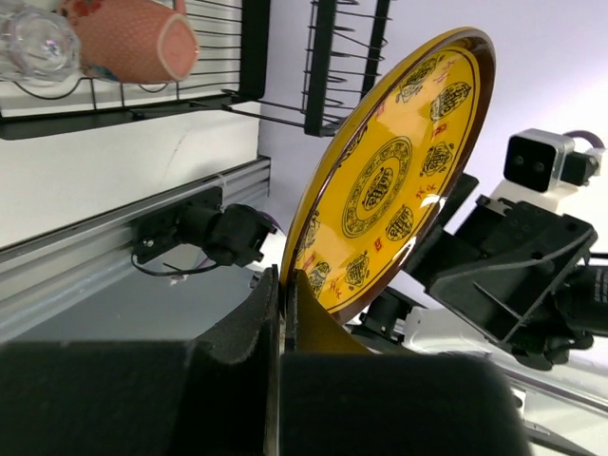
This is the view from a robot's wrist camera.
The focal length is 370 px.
Estimate how far from the lens the surface at (195, 237) is. Give it in meters. 0.560 m
Say the depth of the surface at (329, 317). Give it in meters. 0.092 m
Distance of the surface at (182, 68) from the lens? Give it in meters. 0.336 m
Depth of the surface at (281, 66) from the viewer? Give it in meters. 0.742 m
depth of the surface at (391, 136)
Give it in meters. 0.170 m
